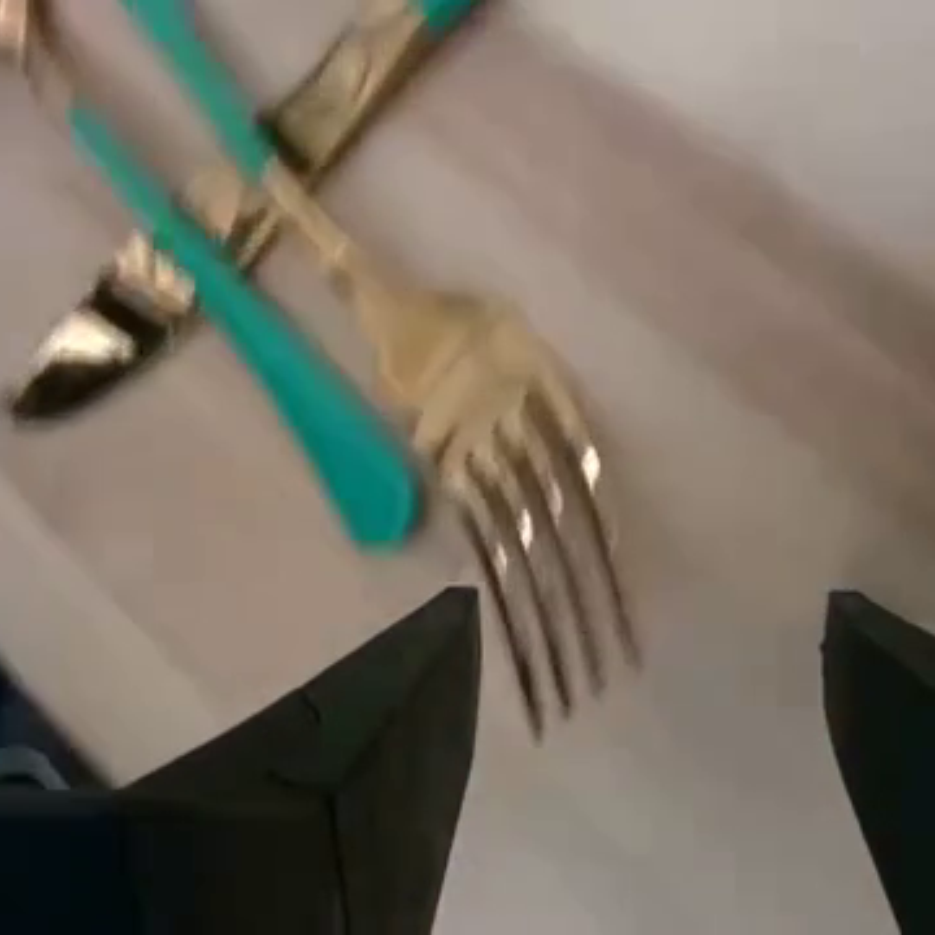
[request] Is the teal handle seen at (357, 455) to the right or left of the gripper in the image?
[reply] left
[request] Which vertical direction, in this photo, should the gripper move to close the distance between itself and the fork seen at (468, 367)?
[reply] up
[request] Based on the image, should the gripper go right or left to line up with the fork seen at (468, 367)?
[reply] left
